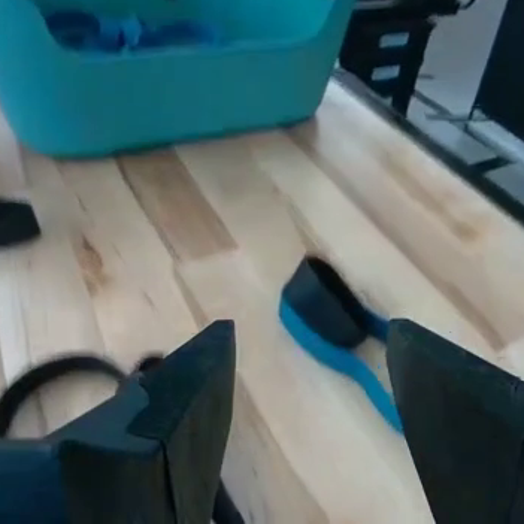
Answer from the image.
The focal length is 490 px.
When the teal basket at (93, 105) is moved to the blue strip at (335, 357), does it go right or left in the photo? right
Which direction in the image, down or up, should the teal basket at (93, 105) be moved toward the blue strip? down
